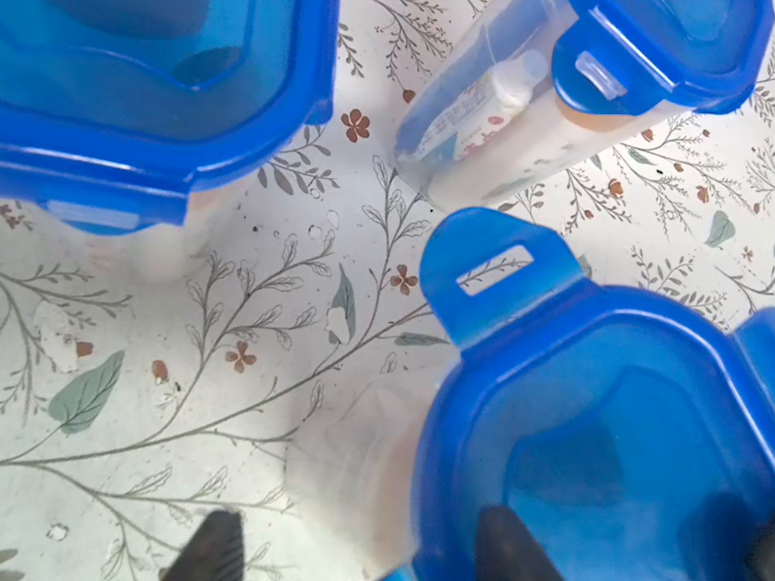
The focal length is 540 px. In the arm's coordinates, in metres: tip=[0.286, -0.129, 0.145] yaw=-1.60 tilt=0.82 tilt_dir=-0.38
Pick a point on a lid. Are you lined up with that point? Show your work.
Lid: at (96, 61)
Spot straight below the gripper: (255, 461)
Gap right in the image: about -0.054 m
Gap up in the image: about 0.080 m
Image right, in the arm's axes = (cos(yaw), sin(yaw)) = (cos(-1.60), sin(-1.60)) = (-0.029, -1.000)
Image up, in the arm's axes = (-sin(yaw), cos(yaw)) = (1.000, -0.029)
Move = gap right * image right + gap up * image up = -0.054 * (-0.029, -1.000) + 0.080 * (1.000, -0.029) = (0.082, 0.052) m
Goal = tip + move = (0.286, -0.129) + (0.082, 0.052) = (0.368, -0.077) m
Distance to move = sqrt(0.082^2 + 0.052^2) = 0.097 m
Lined up (within 0.02 m)? 0.097 >= 0.02, so no
